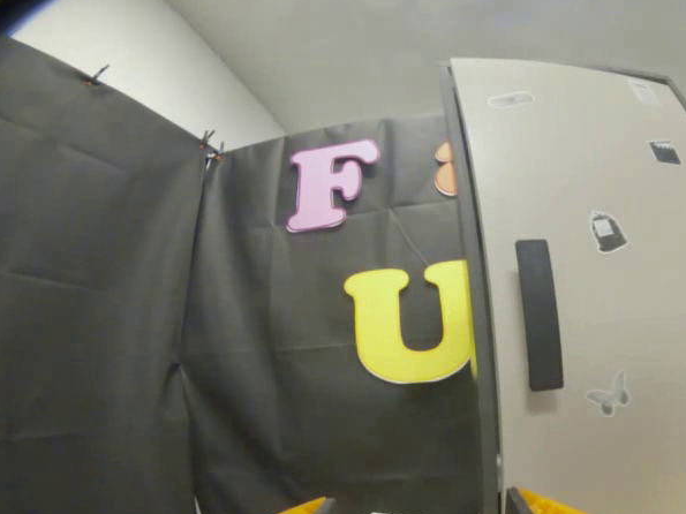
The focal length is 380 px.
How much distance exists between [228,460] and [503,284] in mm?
938

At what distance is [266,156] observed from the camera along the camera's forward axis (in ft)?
4.082

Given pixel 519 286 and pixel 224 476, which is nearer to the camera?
pixel 519 286

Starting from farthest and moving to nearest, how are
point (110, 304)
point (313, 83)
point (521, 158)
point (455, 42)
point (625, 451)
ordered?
point (313, 83) → point (455, 42) → point (110, 304) → point (521, 158) → point (625, 451)

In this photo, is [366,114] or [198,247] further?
[366,114]

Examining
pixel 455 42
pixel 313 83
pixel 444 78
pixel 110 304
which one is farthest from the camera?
pixel 313 83

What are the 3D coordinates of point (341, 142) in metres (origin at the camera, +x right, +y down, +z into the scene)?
(-0.019, -0.442, 1.198)

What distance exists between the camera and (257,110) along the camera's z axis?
2466 millimetres

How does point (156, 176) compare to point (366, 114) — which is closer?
point (156, 176)

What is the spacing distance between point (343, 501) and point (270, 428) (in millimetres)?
299

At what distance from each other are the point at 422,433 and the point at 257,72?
2538 mm

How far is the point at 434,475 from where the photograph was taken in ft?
2.321

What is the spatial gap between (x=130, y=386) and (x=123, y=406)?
0.061 metres

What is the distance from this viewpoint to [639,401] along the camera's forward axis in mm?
270

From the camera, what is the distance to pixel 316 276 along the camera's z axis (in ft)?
3.306

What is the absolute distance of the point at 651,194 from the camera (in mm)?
347

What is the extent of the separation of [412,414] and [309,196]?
76.3 cm

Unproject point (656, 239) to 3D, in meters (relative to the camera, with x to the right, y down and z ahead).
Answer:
(0.369, -0.045, 0.327)

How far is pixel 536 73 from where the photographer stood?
0.462m

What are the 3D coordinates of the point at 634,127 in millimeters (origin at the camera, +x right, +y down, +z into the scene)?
(402, -247, 386)

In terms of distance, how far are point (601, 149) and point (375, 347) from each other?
700mm

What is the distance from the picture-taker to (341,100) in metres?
2.552

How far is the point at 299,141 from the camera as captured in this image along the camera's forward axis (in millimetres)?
1251
